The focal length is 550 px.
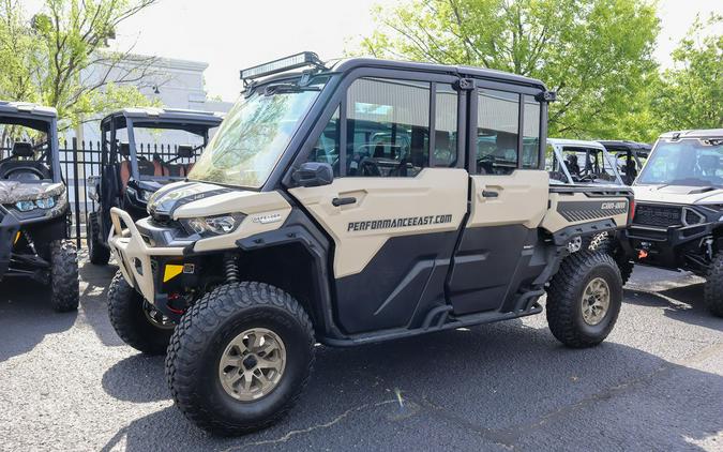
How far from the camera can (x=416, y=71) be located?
13.3ft

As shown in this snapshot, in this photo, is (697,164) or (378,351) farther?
(697,164)

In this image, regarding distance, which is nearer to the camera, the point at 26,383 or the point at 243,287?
the point at 243,287

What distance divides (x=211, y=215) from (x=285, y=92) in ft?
3.84

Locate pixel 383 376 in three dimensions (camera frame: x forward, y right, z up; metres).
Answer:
(4.49, 0.18, -1.22)

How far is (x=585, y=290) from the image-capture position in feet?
16.9

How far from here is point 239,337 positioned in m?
3.41

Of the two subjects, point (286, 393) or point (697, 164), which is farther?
point (697, 164)

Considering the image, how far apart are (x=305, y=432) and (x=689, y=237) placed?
564cm

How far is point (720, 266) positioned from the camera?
649 centimetres

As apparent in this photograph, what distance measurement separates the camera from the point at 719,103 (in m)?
19.8

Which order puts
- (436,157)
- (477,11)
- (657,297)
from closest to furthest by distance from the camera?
(436,157), (657,297), (477,11)

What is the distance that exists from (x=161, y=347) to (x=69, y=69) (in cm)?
851

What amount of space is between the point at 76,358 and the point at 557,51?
11888 millimetres

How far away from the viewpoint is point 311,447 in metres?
3.39

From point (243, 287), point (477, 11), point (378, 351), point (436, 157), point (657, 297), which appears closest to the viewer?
point (243, 287)

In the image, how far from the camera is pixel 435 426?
12.1ft

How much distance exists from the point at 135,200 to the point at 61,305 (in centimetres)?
161

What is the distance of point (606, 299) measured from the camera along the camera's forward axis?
210 inches

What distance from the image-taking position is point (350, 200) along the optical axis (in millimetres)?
3715

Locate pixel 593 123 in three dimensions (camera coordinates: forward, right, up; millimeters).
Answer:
(13594, 5695, 2506)

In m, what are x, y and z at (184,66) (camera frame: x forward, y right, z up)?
(26.91, -8.57, 7.71)

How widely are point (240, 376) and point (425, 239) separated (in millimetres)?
1632
